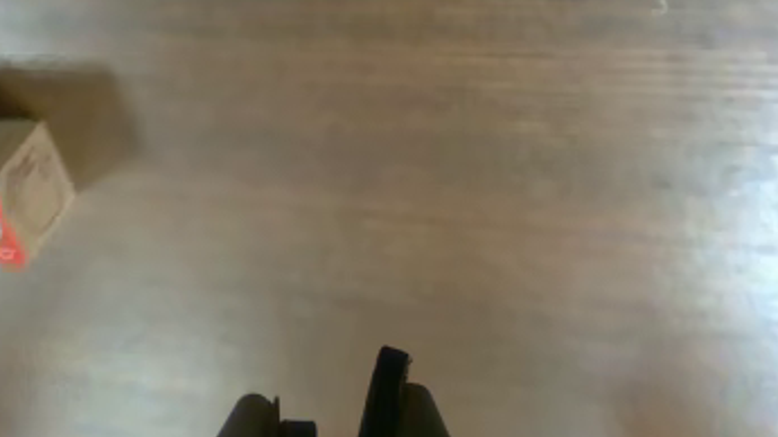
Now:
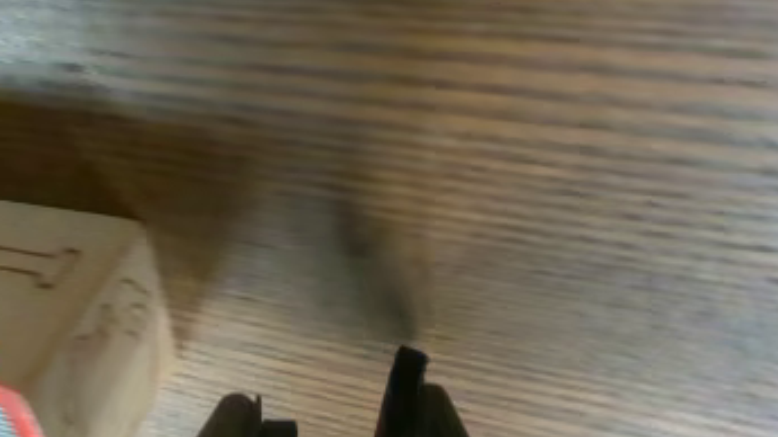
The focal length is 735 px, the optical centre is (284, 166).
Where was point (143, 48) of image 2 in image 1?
[30, 41]
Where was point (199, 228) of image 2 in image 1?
[72, 123]
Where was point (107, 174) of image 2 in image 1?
[25, 101]
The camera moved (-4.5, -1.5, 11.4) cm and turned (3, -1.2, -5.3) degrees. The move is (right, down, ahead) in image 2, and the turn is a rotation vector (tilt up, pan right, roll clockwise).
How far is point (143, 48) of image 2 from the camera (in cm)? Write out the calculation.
Match in image 1: (30, 41)
Lens distortion: small
Corrected for the turn = (30, 41) rotated by (-3, 1.2, 5.3) degrees = (60, 59)
Disparity in x = 60 − 143 = -83 px
Pixels from centre = 60 − 284 = -224 px
Depth = (focal length × move right − pixels from centre × move ahead) / disparity = (735 × (-4.5) − (-224) × 11.4) / (-83) = (-3307.5 − (-2553.6)) / (-83) = -753.9 / (-83) = 9.1 cm
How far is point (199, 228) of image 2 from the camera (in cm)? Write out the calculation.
Match in image 1: (72, 123)
Lens distortion: small
Corrected for the turn = (72, 123) rotated by (-3, 1.2, 5.3) degrees = (92, 143)
Disparity in x = 92 − 199 = -107 px
Pixels from centre = 92 − 284 = -192 px
Depth = (focal length × move right − pixels from centre × move ahead) / disparity = (735 × (-4.5) − (-192) × 11.4) / (-107) = (-3307.5 − (-2188.8)) / (-107) = -1118.7 / (-107) = 10.5 cm
